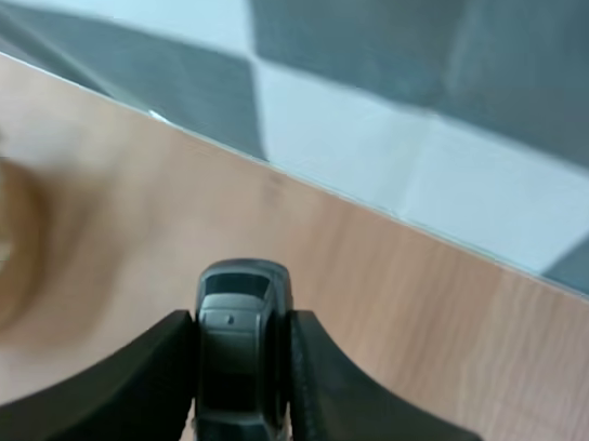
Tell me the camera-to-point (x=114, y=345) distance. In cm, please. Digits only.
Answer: 24.8
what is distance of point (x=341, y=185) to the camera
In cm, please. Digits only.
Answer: 23.1
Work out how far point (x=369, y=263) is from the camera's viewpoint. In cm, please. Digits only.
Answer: 22.9
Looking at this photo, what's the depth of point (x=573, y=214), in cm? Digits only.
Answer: 16.5
